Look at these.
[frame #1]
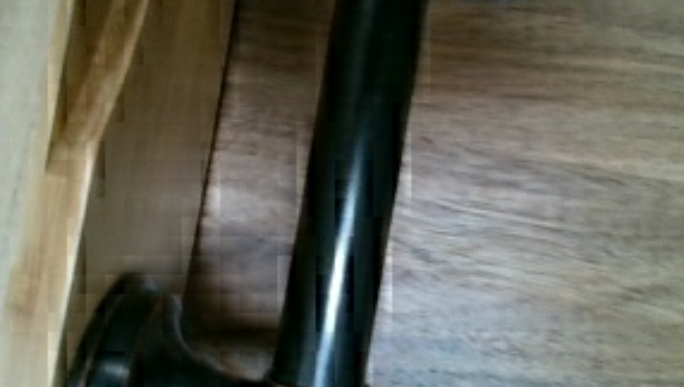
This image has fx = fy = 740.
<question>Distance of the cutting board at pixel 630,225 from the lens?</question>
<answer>roughly 231 mm</answer>
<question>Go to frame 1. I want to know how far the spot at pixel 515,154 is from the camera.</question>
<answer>roughly 234 mm</answer>
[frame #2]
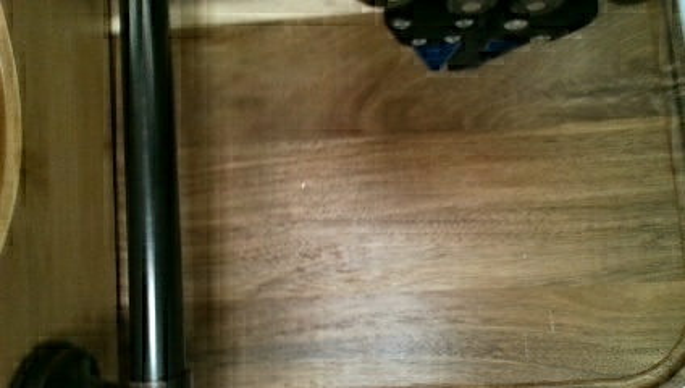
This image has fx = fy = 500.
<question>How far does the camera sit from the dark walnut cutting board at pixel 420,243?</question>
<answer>roughly 270 mm</answer>
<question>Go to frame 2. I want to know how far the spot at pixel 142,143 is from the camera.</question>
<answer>roughly 214 mm</answer>
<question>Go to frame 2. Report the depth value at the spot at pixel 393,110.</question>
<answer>roughly 280 mm</answer>
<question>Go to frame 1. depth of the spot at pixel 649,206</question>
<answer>roughly 231 mm</answer>
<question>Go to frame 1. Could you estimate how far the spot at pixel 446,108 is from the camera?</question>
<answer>roughly 235 mm</answer>
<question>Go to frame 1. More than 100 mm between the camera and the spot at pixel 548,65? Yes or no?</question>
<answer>yes</answer>
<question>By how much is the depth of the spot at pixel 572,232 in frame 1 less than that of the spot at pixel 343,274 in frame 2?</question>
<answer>39 mm</answer>
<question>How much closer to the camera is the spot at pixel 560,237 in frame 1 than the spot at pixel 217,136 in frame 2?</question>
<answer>54 mm</answer>
